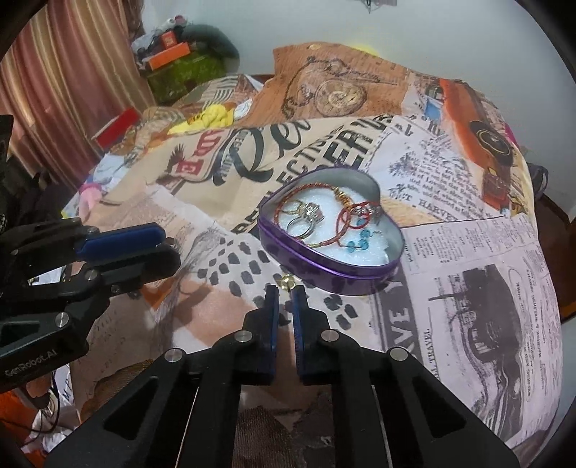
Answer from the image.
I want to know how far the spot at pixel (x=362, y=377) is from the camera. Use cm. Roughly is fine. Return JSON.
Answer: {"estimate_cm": 6}
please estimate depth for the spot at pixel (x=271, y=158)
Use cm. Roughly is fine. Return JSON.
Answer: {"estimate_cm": 28}
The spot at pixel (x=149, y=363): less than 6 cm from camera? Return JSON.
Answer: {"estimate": false}
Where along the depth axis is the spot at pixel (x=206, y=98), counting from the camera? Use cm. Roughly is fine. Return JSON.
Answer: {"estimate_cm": 87}
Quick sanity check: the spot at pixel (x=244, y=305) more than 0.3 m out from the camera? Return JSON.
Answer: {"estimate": false}
